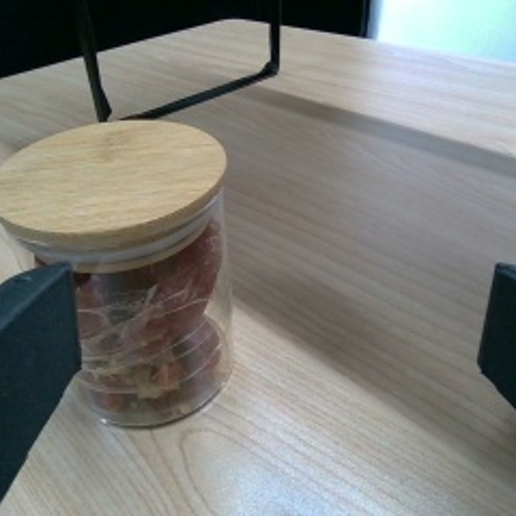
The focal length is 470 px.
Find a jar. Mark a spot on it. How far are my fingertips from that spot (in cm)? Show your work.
Where the fingertips would meet: at (274, 293), depth ≈ 11.2 cm
Jar: at (106, 194), depth ≈ 12.2 cm
Ahead = object depth - fingertip depth = 12.2 - 11.2 = 1.0 cm
Right of the fingertips ≈ -4.3 cm
Down from the fingertips ≈ -2.5 cm
Distance = sqrt(ahead^2 + right^2 + down^2) = sqrt(1.0^2 + (-4.3)^2 + (-2.5)^2) = 5.1 cm
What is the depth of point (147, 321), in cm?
13.1
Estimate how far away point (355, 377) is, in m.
0.17
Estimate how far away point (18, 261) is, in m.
0.24
